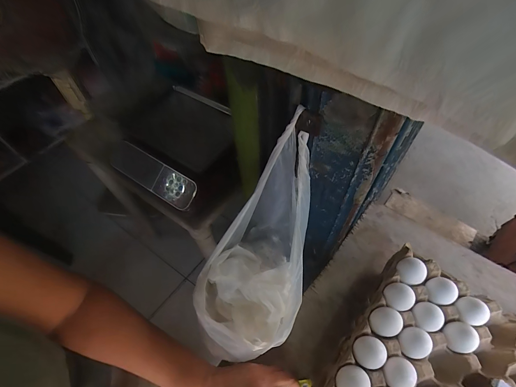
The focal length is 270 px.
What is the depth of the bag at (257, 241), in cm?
35.9
